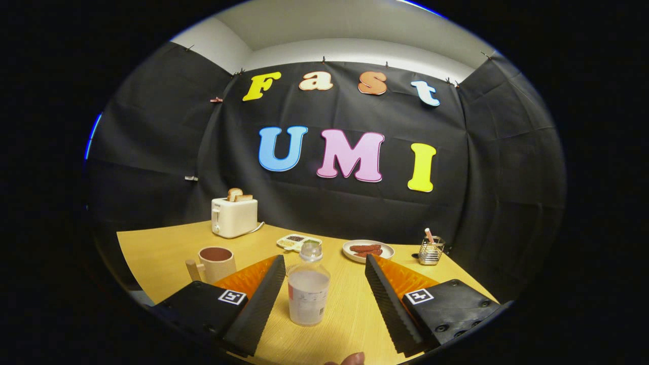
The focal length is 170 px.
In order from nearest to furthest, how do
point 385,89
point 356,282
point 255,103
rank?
point 356,282, point 385,89, point 255,103

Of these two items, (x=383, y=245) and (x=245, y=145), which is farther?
(x=245, y=145)

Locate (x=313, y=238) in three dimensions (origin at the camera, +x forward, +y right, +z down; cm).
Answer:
(65.3, -6.9, 23.3)

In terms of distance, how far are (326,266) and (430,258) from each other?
352 millimetres

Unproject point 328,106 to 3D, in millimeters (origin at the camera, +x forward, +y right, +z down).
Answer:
(896, -7, -578)

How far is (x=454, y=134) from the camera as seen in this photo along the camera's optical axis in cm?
76.9

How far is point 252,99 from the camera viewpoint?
0.99 m

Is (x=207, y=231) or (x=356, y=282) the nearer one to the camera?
(x=356, y=282)

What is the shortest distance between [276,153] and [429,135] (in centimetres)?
91.5

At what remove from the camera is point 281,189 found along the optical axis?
0.91 m

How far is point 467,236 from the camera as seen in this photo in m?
0.63

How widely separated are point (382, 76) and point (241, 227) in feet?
4.46

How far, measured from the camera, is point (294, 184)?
89.5cm

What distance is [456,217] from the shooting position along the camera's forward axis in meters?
0.74

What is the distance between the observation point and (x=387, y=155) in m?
0.83

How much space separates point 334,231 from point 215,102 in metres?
1.54

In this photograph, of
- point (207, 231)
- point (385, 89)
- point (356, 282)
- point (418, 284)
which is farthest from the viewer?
point (385, 89)

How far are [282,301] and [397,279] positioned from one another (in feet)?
0.89

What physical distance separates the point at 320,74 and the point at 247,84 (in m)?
0.65

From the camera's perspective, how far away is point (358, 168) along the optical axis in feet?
2.78

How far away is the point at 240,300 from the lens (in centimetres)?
5.8

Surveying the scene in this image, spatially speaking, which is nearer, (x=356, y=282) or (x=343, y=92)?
(x=356, y=282)

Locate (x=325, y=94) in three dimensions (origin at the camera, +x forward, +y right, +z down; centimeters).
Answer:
(90.6, -2.6, -69.6)
